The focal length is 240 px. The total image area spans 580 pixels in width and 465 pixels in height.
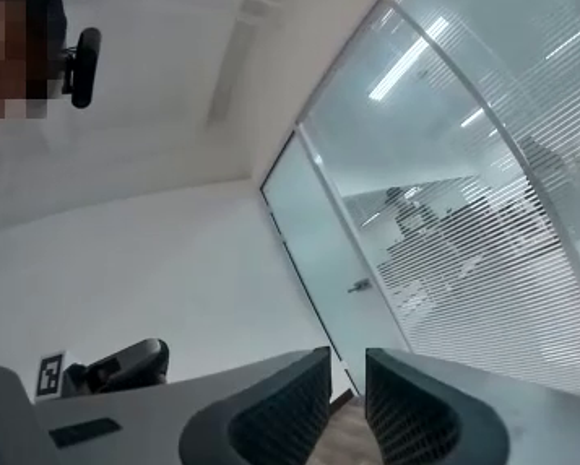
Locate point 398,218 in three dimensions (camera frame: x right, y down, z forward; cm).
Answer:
(55.3, -7.0, 116.8)

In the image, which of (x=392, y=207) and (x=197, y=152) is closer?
(x=392, y=207)

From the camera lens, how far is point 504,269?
0.753 metres

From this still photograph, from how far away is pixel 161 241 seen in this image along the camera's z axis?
2002 millimetres

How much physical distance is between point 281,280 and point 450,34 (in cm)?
203.2

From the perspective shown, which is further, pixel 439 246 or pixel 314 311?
pixel 314 311

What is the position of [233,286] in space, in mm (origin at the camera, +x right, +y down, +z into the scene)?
(-472, 443, 2030)

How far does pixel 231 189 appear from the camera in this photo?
233.2cm

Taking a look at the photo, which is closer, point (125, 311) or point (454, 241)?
point (454, 241)

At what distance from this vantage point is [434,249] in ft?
3.374

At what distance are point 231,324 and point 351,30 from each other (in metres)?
2.163

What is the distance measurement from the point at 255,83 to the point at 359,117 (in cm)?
130.1

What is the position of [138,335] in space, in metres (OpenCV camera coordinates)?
(-1.168, 0.767, 1.729)

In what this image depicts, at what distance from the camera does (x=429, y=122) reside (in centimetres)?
89.6

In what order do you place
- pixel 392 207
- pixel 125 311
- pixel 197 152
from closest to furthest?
pixel 392 207, pixel 125 311, pixel 197 152

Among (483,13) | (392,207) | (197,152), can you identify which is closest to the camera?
(483,13)

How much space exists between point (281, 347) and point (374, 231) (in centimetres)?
126.3

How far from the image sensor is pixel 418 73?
875 mm

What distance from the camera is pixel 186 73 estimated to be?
185.9 centimetres

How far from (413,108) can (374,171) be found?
39.1cm

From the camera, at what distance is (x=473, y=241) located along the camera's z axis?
2.795ft

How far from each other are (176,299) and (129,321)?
40.3cm

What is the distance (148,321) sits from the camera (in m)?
1.780
